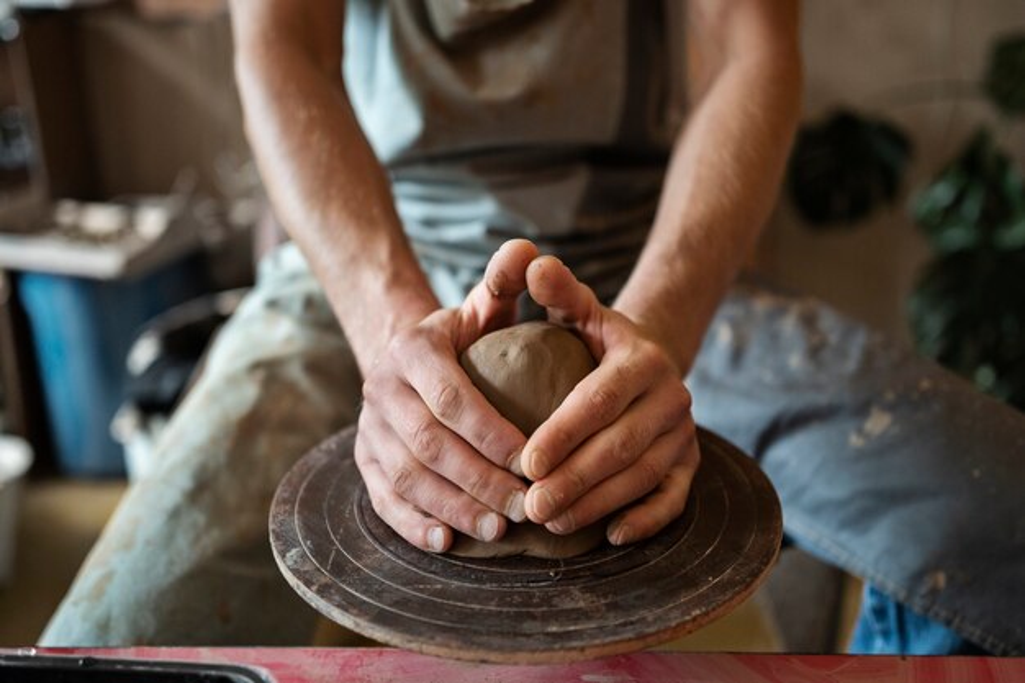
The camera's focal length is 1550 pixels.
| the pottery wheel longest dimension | 1.0 feet |
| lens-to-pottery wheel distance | 3.2 feet |
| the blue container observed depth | 7.9 feet |
